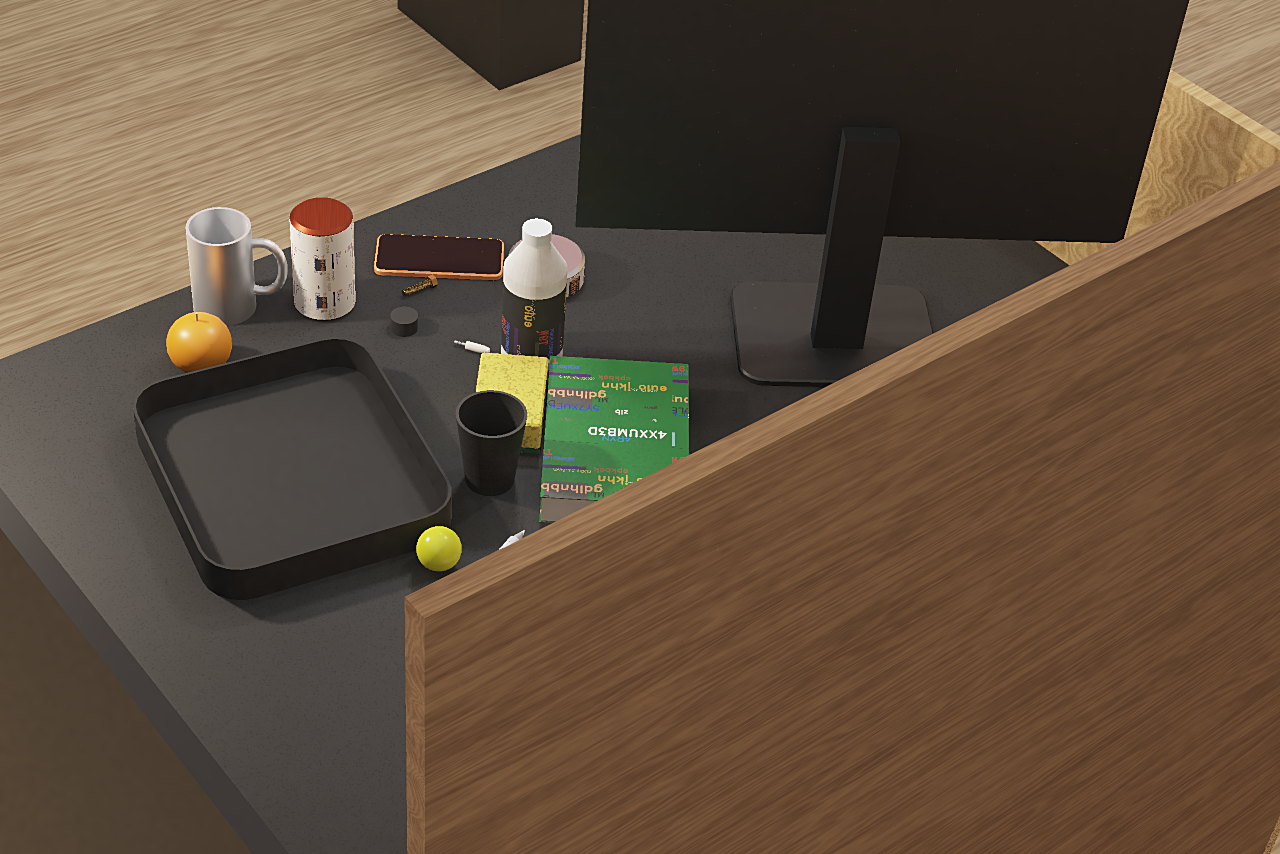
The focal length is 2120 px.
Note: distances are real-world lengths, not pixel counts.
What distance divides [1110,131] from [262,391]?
0.908 m

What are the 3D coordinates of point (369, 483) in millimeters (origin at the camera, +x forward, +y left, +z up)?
(2102, 268, -56)

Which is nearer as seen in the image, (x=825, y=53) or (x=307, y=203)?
(x=825, y=53)

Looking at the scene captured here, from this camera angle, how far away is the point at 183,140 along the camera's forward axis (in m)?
4.012

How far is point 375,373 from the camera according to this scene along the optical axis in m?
2.188

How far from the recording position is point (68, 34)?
4.255 metres

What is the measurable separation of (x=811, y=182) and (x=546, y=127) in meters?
2.008

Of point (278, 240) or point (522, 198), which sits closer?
point (522, 198)

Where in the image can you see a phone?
[439,257]

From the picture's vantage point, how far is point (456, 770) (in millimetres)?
1293

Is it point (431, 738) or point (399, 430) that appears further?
point (399, 430)

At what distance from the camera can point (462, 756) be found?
1.288 metres

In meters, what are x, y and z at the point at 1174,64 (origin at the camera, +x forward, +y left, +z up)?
(4.454, -1.123, 0.762)

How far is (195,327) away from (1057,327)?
1030 mm

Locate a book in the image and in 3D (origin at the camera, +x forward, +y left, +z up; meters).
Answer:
(609, 428), at (2.138, 0.031, -0.002)

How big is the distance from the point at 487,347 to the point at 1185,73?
2.614m

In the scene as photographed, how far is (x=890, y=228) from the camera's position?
2.222m

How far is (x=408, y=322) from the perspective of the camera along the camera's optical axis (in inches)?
89.25

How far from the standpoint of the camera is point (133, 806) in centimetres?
165.7
